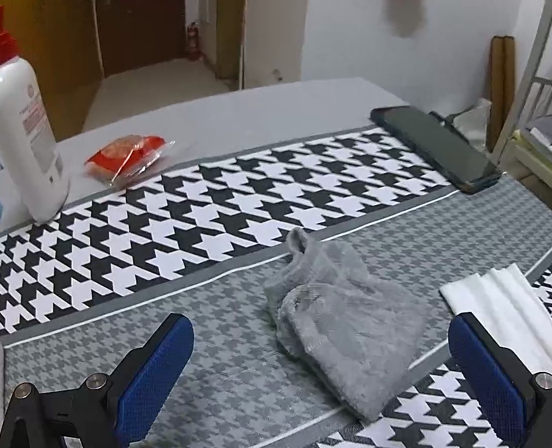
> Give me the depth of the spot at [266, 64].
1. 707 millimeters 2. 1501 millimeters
2. 1501 millimeters
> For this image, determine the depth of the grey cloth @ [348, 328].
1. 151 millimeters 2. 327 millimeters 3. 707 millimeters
1. 151 millimeters
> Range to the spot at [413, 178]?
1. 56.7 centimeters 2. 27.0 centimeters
2. 27.0 centimeters
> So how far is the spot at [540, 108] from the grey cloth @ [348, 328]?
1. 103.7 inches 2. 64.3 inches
2. 64.3 inches
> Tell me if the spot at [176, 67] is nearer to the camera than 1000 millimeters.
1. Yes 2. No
2. No
